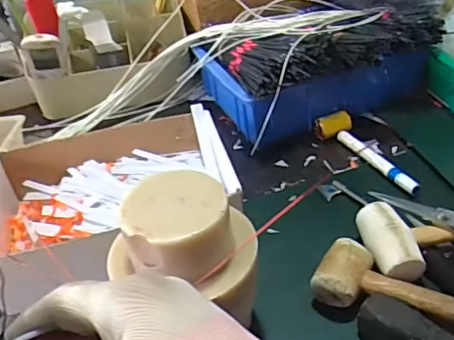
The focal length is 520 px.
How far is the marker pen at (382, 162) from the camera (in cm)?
63.8
